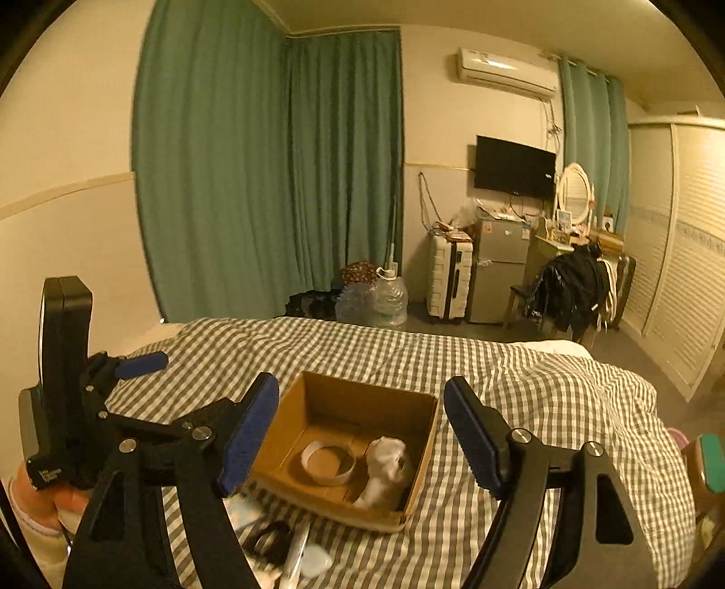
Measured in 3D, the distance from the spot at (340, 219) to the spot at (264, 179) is 0.78 meters.
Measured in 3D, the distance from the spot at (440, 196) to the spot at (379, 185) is 0.49 meters.
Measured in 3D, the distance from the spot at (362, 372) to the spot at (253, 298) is 1.28 meters.
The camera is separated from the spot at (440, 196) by 2.01 meters.
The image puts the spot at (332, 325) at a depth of 0.69 meters.
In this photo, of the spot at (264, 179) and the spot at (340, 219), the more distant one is the spot at (340, 219).
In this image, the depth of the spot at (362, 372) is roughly 0.53 meters.
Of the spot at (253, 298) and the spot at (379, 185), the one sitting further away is the spot at (379, 185).
